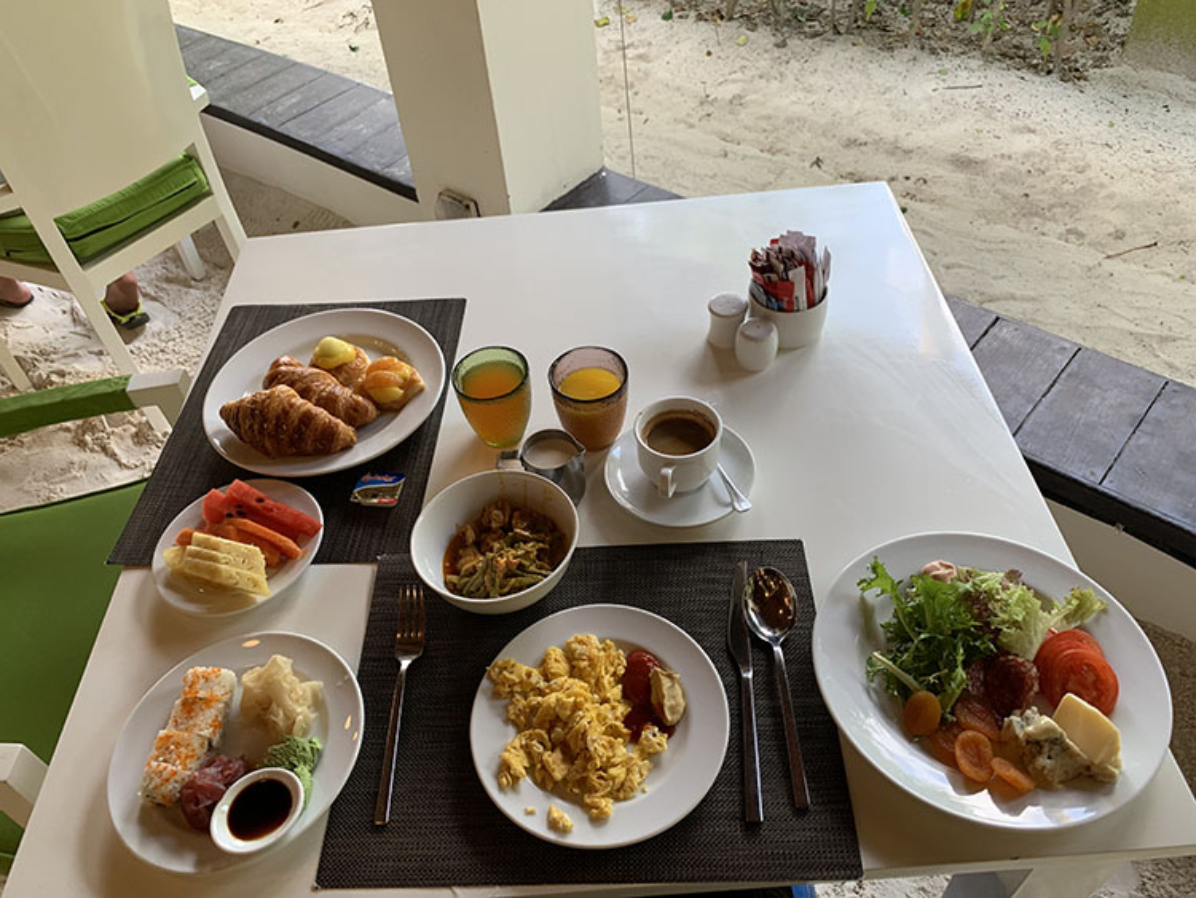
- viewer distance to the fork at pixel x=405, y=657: 1017 millimetres
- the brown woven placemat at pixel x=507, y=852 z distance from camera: 898 millimetres
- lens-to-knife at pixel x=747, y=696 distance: 971 millimetres
